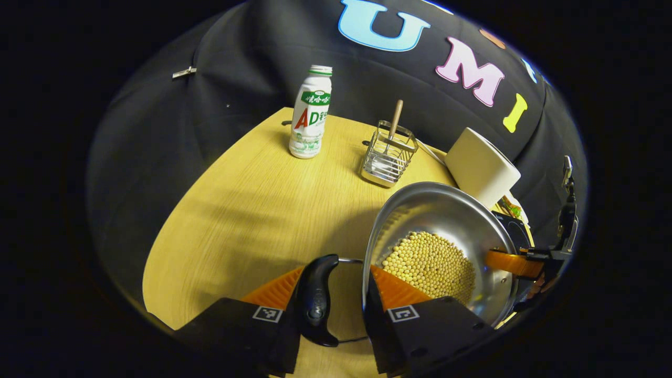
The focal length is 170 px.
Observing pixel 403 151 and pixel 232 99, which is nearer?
pixel 403 151

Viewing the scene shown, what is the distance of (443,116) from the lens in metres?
0.521

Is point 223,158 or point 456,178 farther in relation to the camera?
point 456,178

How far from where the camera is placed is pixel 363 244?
0.209 metres

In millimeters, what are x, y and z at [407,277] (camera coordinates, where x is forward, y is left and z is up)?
(169, -89, -119)

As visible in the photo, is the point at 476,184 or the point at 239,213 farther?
the point at 476,184

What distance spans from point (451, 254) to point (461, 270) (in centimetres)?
3.9

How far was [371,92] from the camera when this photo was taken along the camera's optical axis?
503 millimetres

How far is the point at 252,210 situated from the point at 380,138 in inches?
8.72

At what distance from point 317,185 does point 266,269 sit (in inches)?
6.39

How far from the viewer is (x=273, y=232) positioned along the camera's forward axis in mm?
189

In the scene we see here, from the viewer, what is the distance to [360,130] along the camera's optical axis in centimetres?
47.4

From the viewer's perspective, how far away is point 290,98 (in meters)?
0.499

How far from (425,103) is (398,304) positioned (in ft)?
2.325

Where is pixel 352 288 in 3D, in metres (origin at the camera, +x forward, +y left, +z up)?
(0.160, -0.018, -0.122)

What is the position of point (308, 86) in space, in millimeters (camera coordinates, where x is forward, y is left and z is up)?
(211, 42, 188)

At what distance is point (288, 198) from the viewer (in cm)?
23.3

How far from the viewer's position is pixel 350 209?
0.248 m

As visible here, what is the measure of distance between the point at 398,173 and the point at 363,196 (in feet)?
0.279

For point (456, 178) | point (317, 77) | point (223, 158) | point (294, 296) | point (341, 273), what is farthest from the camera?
point (456, 178)

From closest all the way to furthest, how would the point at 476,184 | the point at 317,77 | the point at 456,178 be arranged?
the point at 317,77, the point at 476,184, the point at 456,178

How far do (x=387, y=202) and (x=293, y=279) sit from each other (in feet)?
0.366

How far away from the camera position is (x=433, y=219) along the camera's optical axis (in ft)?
0.723
